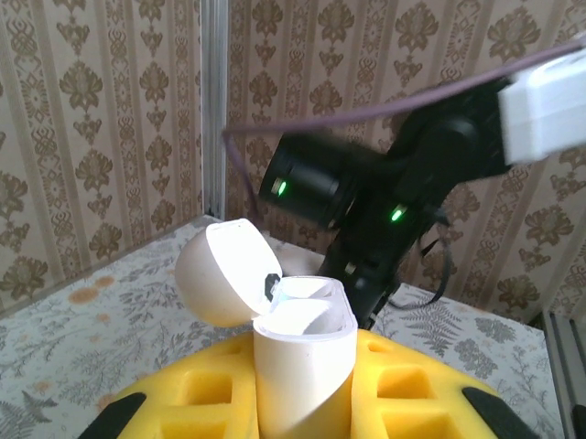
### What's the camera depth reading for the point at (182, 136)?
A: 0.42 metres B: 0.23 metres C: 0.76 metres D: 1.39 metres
C

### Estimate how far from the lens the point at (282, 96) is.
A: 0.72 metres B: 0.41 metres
A

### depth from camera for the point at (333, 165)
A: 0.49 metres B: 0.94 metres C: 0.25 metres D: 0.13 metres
C

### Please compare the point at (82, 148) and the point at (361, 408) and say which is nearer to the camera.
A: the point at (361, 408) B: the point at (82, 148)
A

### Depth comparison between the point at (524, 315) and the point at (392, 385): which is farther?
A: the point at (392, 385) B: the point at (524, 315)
B

